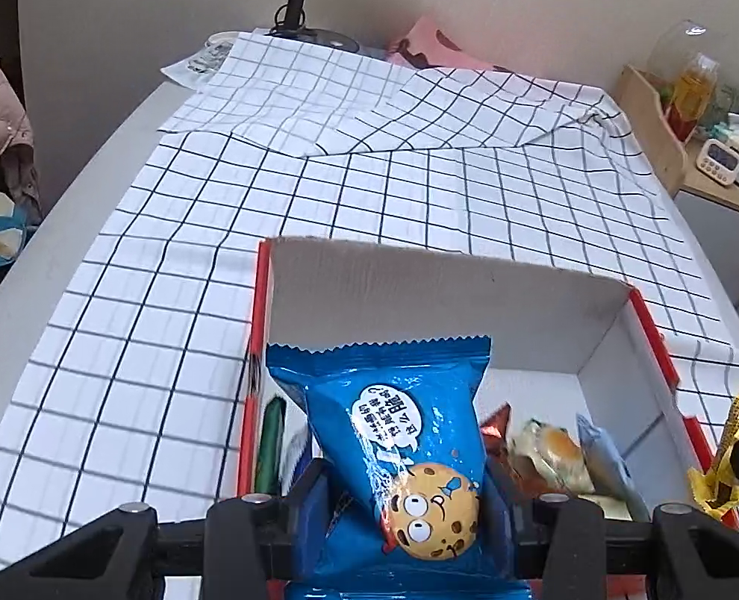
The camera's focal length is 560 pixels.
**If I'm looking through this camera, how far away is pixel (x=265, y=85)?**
74.0 cm

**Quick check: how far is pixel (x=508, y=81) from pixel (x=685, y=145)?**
34.3 cm

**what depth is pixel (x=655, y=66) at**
87.6 cm

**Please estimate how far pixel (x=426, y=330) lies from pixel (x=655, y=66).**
81.3 cm

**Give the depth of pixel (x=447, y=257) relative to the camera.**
36.9 cm

